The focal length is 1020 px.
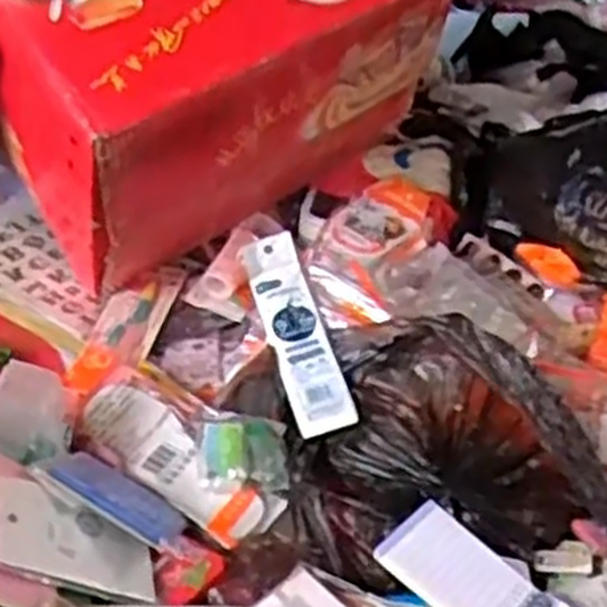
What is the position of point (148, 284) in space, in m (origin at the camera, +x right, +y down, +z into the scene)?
(-0.156, -0.019, 1.024)

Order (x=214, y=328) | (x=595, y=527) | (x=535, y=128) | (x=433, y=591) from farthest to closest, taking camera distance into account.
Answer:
(x=535, y=128)
(x=214, y=328)
(x=595, y=527)
(x=433, y=591)

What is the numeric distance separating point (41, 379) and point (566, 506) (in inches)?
16.00

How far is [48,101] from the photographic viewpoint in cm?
80.7

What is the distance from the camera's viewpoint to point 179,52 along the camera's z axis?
816mm

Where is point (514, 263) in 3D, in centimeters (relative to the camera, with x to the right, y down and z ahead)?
(21.5, -4.0, 103.8)

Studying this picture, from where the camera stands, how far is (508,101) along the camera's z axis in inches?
50.92

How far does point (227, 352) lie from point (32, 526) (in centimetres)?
29.9

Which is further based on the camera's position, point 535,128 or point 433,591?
point 535,128

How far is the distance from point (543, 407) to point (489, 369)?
0.163ft

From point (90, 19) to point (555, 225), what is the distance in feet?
1.64

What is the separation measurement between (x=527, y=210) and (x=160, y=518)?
0.52m

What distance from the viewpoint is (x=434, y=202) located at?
3.476 feet

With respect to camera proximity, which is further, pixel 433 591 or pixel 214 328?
pixel 214 328

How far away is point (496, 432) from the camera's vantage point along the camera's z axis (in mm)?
777

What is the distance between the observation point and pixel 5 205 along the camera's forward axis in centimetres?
108.5

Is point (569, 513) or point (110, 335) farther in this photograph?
point (110, 335)

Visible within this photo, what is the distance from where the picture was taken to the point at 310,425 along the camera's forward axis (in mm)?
798

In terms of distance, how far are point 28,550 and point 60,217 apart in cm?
40.1

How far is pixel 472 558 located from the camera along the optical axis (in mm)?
714

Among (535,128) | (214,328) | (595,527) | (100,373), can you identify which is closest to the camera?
(595,527)

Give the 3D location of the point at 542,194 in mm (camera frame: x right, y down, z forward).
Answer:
(243, -110, 1041)

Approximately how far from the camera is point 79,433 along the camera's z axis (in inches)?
32.40
